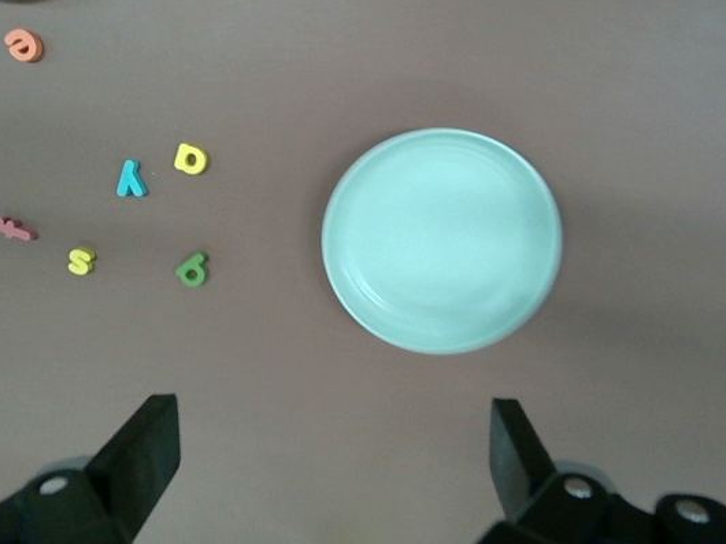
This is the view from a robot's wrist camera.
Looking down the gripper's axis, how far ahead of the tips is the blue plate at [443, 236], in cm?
That'd be 30.6 cm.
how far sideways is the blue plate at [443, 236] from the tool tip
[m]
It's 0.074 m to the right.
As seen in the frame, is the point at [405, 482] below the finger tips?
Yes.
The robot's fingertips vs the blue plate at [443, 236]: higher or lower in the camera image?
The robot's fingertips are lower in the camera image.
